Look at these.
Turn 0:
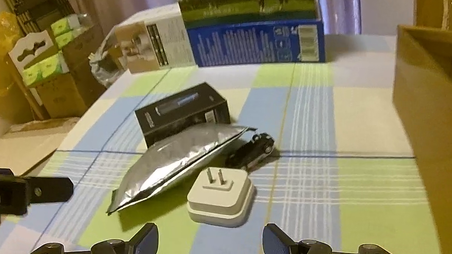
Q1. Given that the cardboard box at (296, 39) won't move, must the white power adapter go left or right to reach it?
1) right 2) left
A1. 1

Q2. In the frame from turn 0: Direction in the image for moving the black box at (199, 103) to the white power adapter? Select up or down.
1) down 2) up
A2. 1

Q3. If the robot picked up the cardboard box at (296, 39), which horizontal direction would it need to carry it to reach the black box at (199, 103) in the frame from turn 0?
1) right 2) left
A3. 2

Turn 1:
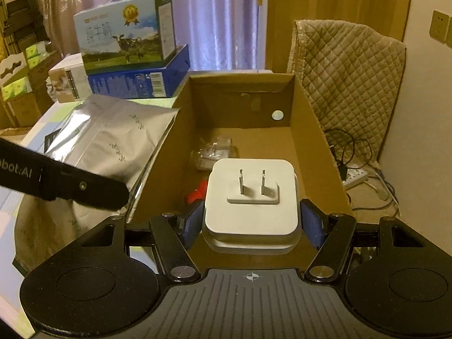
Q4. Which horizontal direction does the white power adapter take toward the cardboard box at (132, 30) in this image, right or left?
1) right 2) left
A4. 2

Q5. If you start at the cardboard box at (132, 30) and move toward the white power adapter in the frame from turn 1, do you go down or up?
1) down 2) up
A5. 1

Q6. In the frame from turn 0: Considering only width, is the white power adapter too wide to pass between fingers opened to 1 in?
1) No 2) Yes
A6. 2

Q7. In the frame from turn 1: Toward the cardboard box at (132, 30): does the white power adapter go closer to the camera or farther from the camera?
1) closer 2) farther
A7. 2

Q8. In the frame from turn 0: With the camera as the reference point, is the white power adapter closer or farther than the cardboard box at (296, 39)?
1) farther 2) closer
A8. 2

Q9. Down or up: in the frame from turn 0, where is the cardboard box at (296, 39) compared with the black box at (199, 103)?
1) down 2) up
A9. 2

